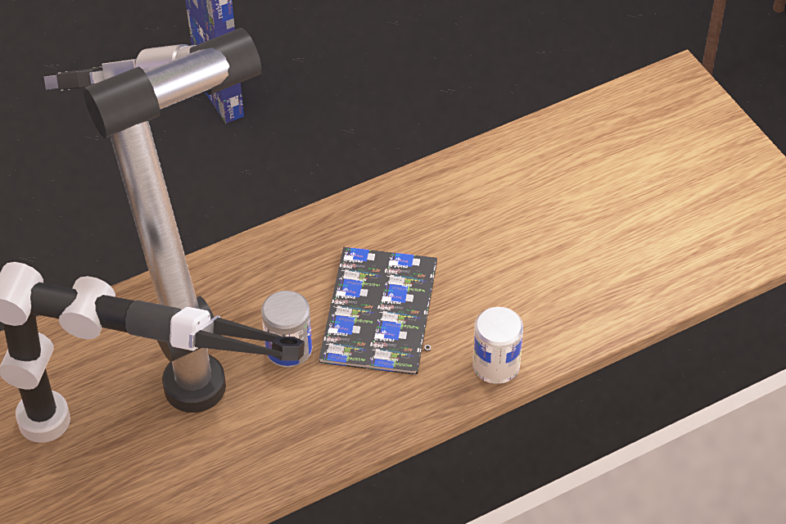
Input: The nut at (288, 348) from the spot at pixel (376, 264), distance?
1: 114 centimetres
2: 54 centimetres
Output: 2
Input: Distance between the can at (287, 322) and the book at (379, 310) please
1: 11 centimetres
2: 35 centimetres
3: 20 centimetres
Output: 3
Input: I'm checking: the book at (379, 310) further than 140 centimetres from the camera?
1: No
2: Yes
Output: 2
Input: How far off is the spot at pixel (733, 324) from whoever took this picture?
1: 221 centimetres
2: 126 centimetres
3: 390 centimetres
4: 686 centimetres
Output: 3
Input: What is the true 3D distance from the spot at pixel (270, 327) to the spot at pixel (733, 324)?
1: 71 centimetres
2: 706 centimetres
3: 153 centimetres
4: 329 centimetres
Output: 3
